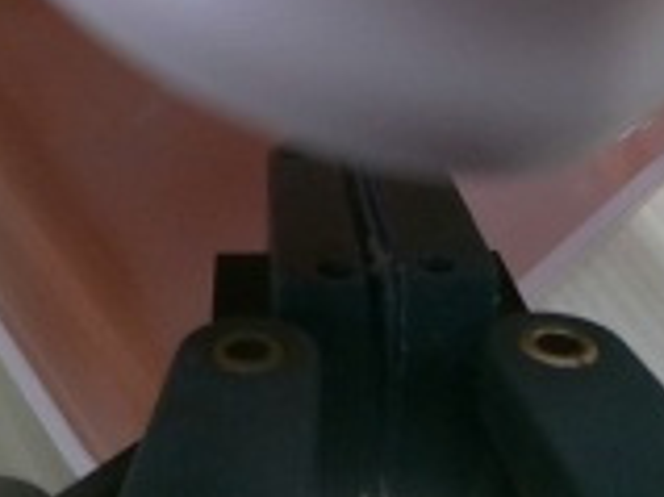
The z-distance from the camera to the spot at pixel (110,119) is 0.285 meters.
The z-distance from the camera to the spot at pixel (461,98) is 0.104 meters.
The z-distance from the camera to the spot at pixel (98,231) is 0.274 meters.
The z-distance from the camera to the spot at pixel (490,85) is 0.104 meters.
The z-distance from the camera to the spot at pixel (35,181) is 0.278 meters.
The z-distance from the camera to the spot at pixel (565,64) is 0.107 meters.
